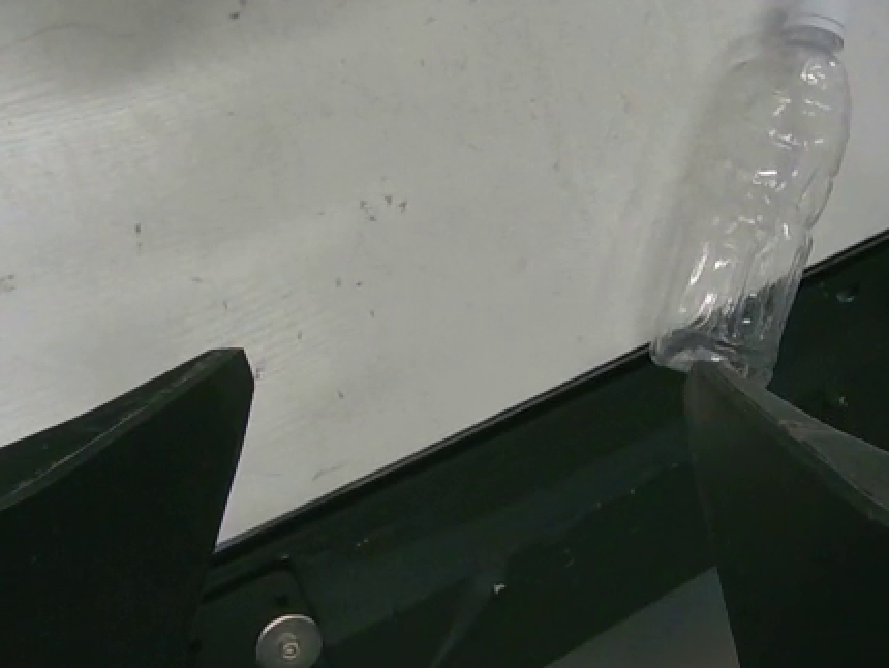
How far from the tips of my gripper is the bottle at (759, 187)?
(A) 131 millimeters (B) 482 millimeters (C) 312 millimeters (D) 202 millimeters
(C) 312 millimeters
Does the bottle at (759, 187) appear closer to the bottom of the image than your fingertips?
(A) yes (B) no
(B) no
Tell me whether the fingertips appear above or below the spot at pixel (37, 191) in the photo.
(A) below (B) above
(A) below
